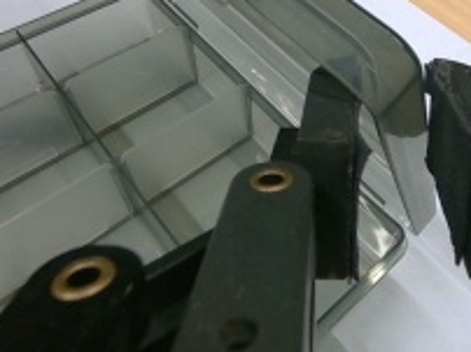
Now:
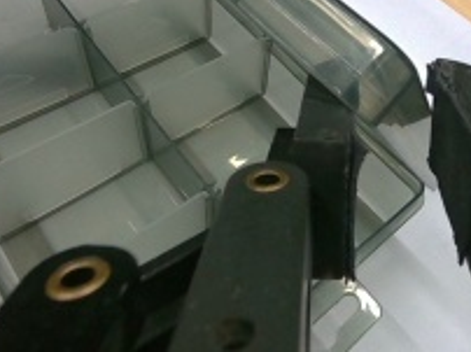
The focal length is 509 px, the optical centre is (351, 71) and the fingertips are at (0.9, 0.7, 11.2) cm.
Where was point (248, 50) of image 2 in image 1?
[231, 95]
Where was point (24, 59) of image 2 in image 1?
[12, 122]
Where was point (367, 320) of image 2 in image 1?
out of view
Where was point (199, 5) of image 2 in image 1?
[182, 51]
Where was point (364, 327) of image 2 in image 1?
out of view
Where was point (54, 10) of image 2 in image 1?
[37, 72]
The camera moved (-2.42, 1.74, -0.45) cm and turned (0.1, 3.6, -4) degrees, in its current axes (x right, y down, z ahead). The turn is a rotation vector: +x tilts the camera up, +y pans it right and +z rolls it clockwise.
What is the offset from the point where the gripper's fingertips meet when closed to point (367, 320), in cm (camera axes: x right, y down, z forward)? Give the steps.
Match in image 1: out of view, so can't triangulate
Estimated depth ≈ 16.5 cm
Right of the camera = (x − centre x) × depth / focal length = (367 − 351) × 16.5 / 509 = 0.5 cm
Down from the camera = (y − centre y) × depth / focal length = (320 − 71) × 16.5 / 509 = 8.1 cm
Offset = (right, down, depth) − fingertips = (0.5, 8.1, 16.5) − (0.9, 0.7, 11.2) = (-0.4, 7.4, 5.3) cm
Would closing now pinch that exact spot? no
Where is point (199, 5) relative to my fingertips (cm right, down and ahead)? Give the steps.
Match in image 1: (182, 51)
Lens distortion: small
Corrected for the turn = (182, 51) rotated by (-0.1, -3.6, 4) degrees = (148, 38)
Parallax in x = 148 − 199 = -51 px
Pixels from centre = 148 − 351 = -203 px
Depth = (focal length × move right − pixels from centre × move ahead) / parallax = (509 × (-2.42) − (-203) × (-0.45)) / (-51) = (-1231.78 − 91.35) / (-51) = -1323.13 / (-51) = 25.9 cm
Right of the camera = (x − centre x) × depth / focal length = (199 − 351) × 25.9 / 509 = -7.7 cm
Down from the camera = (y − centre y) × depth / focal length = (5 − 71) × 25.9 / 509 = -3.4 cm
Offset = (right, down, depth) − fingertips = (-7.7, -3.4, 25.9) − (0.9, 0.7, 11.2) = (-8.6, -4.1, 14.7) cm
Would closing now pinch that exact spot? no
